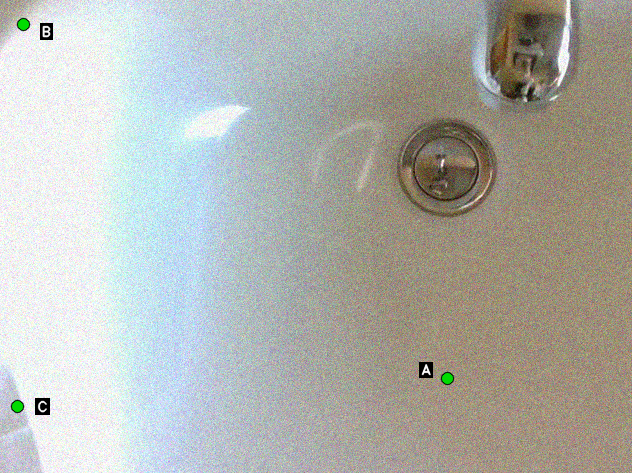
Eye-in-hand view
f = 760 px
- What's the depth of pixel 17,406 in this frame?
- 0.298 metres
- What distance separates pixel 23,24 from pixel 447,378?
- 0.272 metres
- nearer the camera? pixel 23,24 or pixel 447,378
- pixel 23,24
